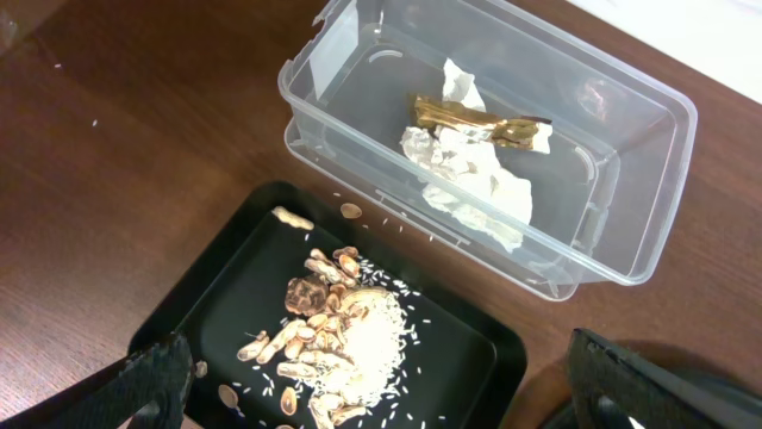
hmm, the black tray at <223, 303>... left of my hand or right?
Left
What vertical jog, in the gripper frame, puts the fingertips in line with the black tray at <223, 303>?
Down 14.1 cm
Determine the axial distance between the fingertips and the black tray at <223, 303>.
19.4 cm
